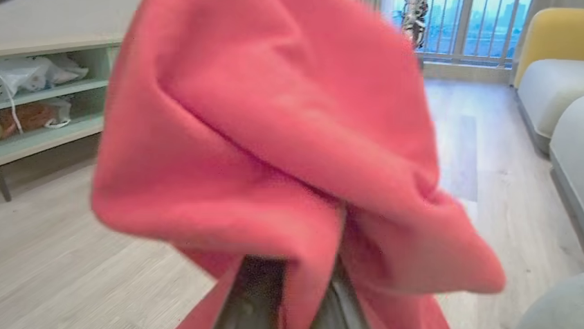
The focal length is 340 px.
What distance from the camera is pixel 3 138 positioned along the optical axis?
129.3 cm

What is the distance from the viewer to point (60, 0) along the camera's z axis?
155.6cm

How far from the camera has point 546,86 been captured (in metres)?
1.71

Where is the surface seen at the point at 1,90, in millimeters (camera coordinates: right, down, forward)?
(-1059, -269, 1225)

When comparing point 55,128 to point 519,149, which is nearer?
point 55,128

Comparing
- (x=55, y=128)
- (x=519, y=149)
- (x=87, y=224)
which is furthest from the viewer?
(x=519, y=149)

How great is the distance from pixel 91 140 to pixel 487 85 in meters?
3.15

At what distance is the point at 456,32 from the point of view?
3.45 metres

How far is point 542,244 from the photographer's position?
40.82 inches

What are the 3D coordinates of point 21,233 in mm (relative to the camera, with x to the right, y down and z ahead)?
(-847, 215, 1077)

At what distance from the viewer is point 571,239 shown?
1056 mm

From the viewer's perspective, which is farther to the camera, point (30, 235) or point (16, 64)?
point (16, 64)

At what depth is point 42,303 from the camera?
0.82 meters

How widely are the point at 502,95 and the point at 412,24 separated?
37.47 inches

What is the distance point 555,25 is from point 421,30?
1048 millimetres

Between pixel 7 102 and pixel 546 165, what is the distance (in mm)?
2179

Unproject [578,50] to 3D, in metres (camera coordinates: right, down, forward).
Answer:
(1.863, -0.741, 2.195)

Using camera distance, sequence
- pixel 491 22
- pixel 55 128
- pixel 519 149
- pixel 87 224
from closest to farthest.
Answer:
pixel 87 224, pixel 55 128, pixel 519 149, pixel 491 22

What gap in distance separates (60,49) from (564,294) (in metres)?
1.64

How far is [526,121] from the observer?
200.4cm

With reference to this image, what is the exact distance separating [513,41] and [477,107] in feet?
4.43

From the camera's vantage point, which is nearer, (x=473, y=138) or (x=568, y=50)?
(x=473, y=138)

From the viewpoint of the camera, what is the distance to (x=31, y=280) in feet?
2.93
